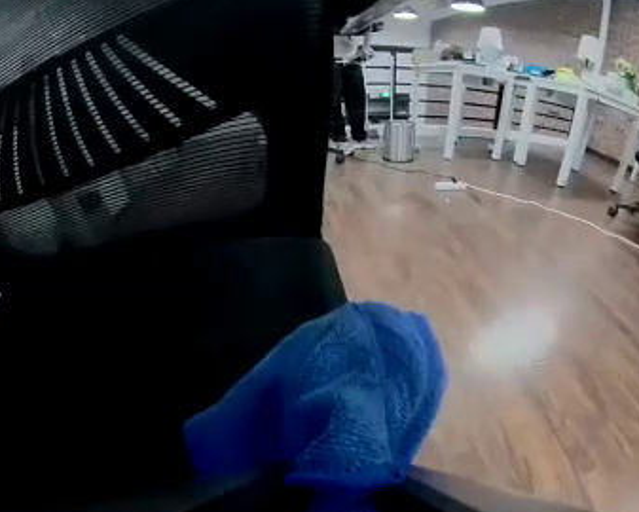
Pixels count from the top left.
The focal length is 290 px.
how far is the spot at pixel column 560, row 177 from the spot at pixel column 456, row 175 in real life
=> About 876 millimeters
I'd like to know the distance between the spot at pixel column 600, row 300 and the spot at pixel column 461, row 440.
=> About 842 millimeters
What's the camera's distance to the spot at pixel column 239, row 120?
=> About 211 millimeters
